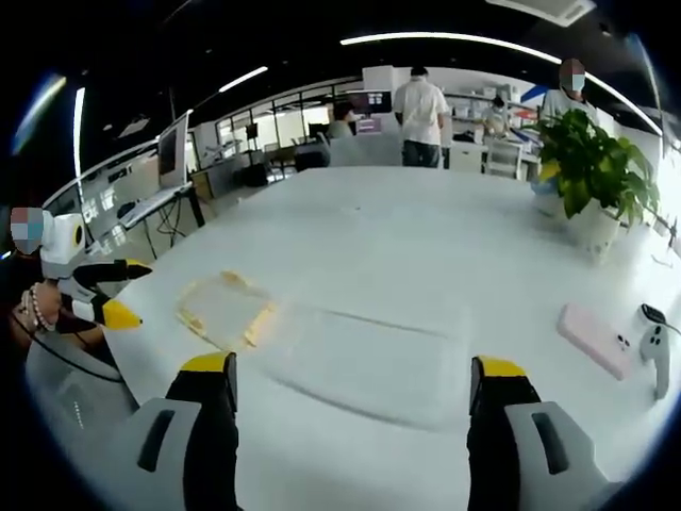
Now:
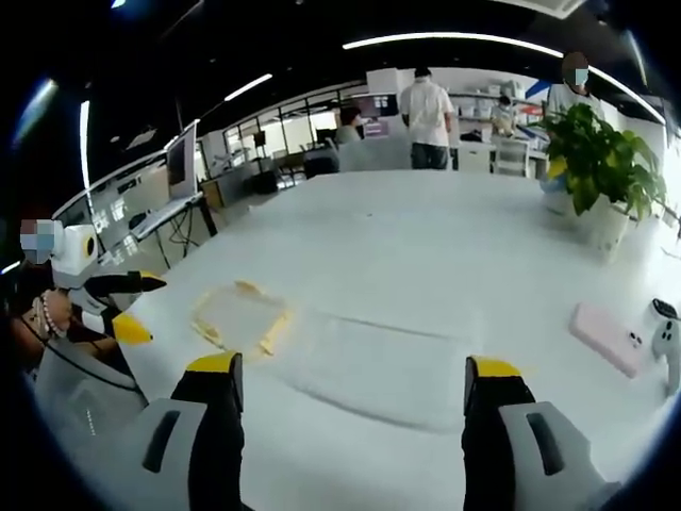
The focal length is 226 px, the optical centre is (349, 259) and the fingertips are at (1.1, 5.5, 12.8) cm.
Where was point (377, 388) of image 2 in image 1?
[364, 382]
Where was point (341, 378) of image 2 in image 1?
[326, 372]
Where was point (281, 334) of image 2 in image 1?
[265, 326]
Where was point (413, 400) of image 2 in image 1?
[401, 396]
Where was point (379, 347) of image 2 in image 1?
[366, 341]
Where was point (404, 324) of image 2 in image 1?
[392, 319]
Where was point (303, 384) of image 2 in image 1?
[288, 378]
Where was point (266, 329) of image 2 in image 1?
[250, 320]
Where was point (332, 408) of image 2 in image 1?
[318, 402]
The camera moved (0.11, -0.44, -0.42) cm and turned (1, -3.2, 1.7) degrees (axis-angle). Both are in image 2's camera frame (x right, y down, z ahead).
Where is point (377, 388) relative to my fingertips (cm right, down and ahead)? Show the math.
Match in image 1: (364, 382)
Lens distortion: too large to triangulate
Depth by eye ~ 19.1 cm
Right of the camera ~ 2.6 cm
Down from the camera ~ 12.3 cm
Offset = (right, down, depth) - fingertips = (2.6, 12.3, 19.1) - (1.1, 5.5, 12.8) = (1.5, 6.8, 6.3) cm
Between the fingers? no
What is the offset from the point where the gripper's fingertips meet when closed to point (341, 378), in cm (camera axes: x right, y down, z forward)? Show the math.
Match in image 1: (326, 372)
Lens distortion: small
Without the rotation = (326, 372) rotated by (-1, 3.2, -1.7) degrees = (342, 377)
Shift in x = 342 - 341 = 1 px, too small to triangulate
Depth by eye ~ 20.7 cm
Right of the camera ~ -0.9 cm
Down from the camera ~ 12.0 cm
Offset = (right, down, depth) - fingertips = (-0.9, 12.0, 20.7) - (1.1, 5.5, 12.8) = (-2.0, 6.5, 7.9) cm
Between the fingers? no
